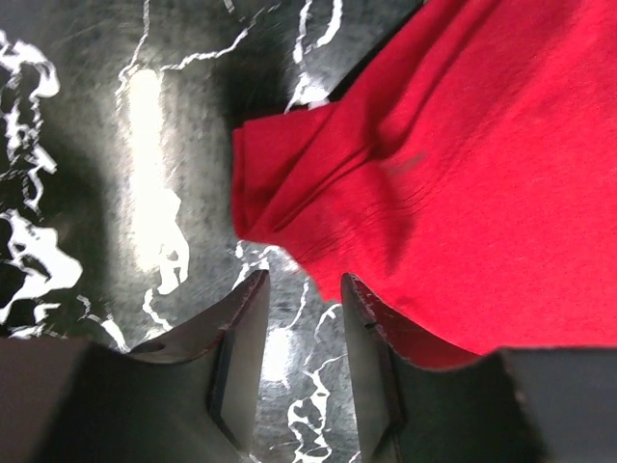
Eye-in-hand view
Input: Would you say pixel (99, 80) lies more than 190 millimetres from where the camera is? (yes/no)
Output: no
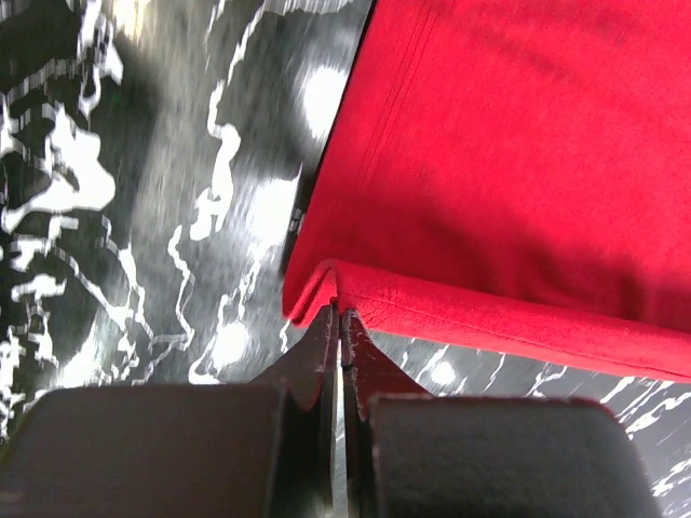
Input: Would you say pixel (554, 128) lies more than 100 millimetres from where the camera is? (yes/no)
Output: yes
